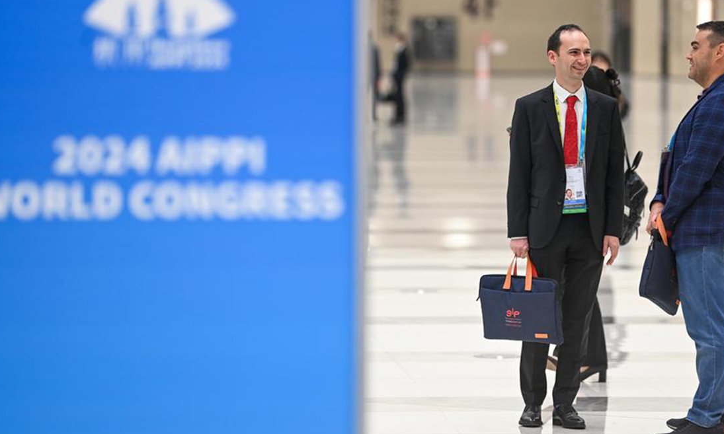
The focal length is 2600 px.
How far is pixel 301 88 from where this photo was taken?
184 inches

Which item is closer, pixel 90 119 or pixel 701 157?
pixel 90 119

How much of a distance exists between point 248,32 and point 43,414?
81 centimetres

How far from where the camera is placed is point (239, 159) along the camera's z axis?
469cm

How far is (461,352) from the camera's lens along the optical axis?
14829mm

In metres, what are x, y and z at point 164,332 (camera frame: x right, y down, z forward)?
(-0.37, 0.21, 4.82)

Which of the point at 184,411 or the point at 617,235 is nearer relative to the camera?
the point at 184,411

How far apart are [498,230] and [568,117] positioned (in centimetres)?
1424

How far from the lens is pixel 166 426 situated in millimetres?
4861

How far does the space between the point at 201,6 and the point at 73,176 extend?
1.26 ft

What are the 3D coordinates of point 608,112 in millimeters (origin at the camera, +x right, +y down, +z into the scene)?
(1034, -438, 10895)

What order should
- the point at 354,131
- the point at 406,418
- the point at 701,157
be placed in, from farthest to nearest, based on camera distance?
the point at 406,418 > the point at 701,157 > the point at 354,131

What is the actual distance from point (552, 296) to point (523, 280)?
36 cm

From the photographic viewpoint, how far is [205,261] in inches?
188

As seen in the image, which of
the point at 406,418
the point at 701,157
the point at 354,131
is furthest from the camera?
the point at 406,418

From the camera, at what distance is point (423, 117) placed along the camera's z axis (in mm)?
57522

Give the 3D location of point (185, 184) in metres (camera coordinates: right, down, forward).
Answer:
(-0.32, -0.06, 4.70)

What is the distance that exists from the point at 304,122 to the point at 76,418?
71 cm

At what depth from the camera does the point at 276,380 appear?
481cm

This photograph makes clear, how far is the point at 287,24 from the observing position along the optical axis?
4.66 m

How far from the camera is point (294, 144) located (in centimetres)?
469

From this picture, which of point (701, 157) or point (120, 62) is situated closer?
point (120, 62)

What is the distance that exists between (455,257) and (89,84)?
1725cm
